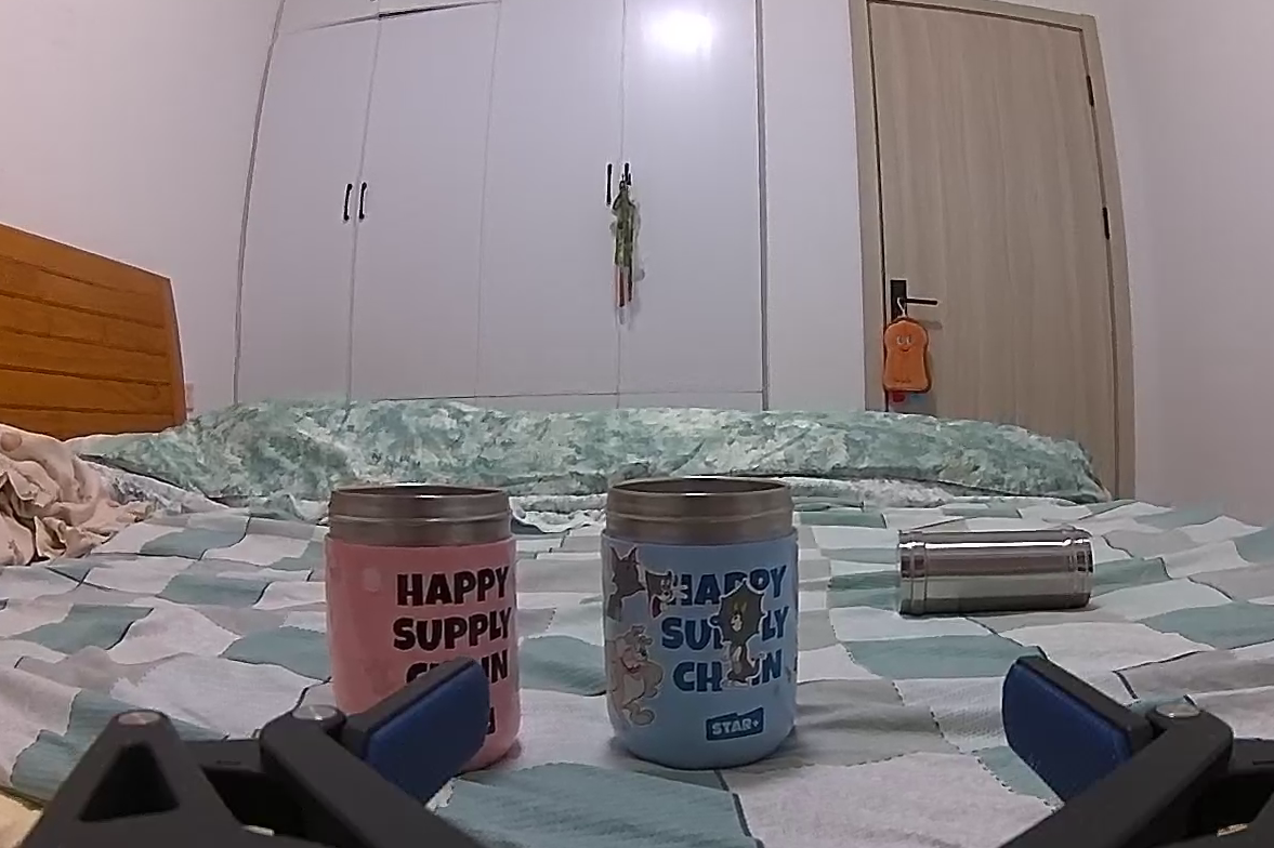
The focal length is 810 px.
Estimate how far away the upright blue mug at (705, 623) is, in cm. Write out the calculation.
Physical size ≈ 7.9 cm
Opposite edges: (603, 623), (797, 623)
Size in pixels = 797 − 603 = 194 px
Depth = focal length × physical size / size in pixels = 810 × 7.9 / 194 = 33.0 cm
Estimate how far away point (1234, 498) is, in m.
2.059
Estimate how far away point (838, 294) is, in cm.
246.1
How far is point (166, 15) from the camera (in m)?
1.644
